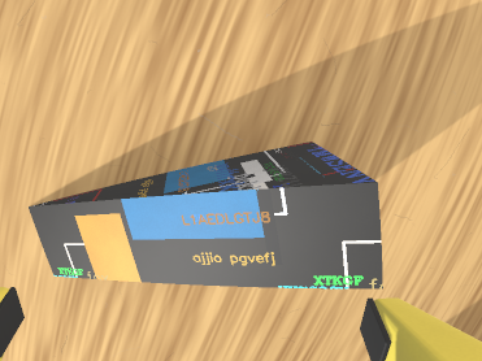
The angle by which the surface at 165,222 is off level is 27°.
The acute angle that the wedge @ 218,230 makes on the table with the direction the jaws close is 12°.
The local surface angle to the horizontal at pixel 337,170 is 90°.
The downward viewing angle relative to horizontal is 73°.
